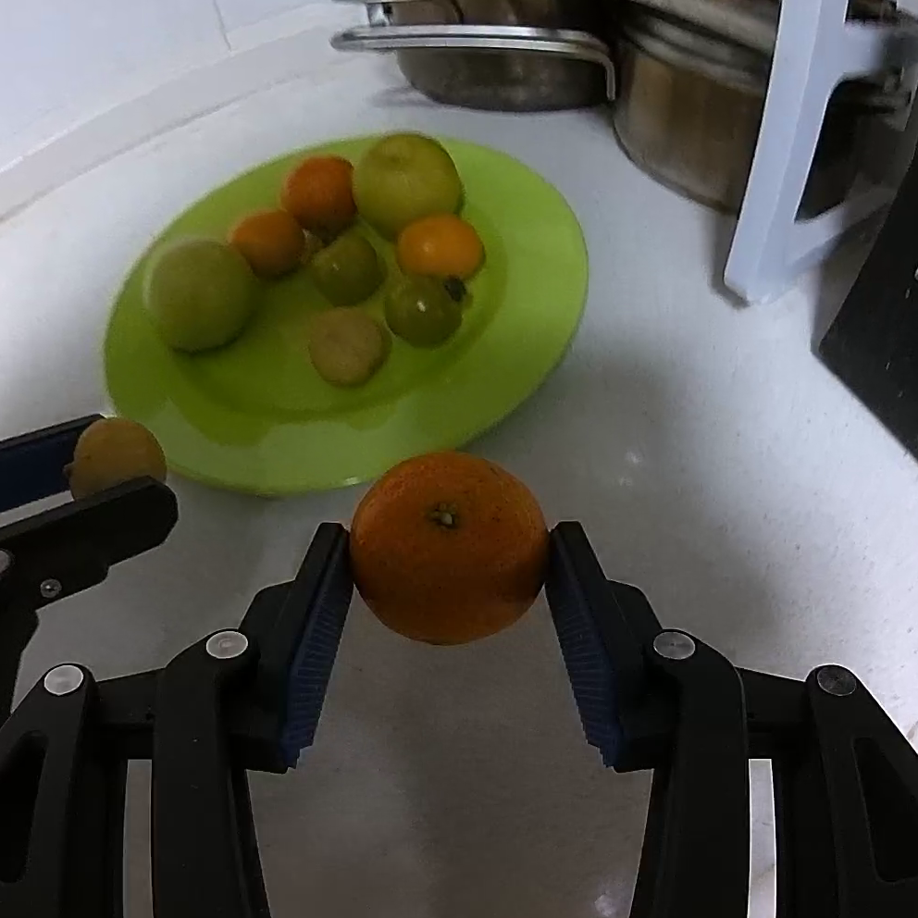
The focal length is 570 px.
- Looking at a transparency of this image from its reverse side, is the lime-green plate at (x=242, y=416) to the right or left?
A) left B) right
- B
- Would a person facing the camera need to reach to their right to get the lime-green plate at (x=242, y=416)?
A) no B) yes
- B
